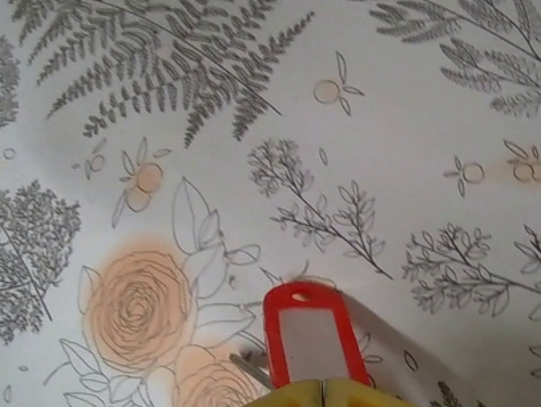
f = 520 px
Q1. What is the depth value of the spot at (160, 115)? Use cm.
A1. 18.7 cm

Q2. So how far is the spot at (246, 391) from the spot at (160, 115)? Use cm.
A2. 9.9 cm

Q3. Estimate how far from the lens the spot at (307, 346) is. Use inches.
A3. 4.9 in

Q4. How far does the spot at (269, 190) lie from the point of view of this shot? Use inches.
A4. 6.3 in

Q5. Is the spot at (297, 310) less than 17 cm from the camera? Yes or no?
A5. yes

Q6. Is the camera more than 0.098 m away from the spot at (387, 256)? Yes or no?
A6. yes

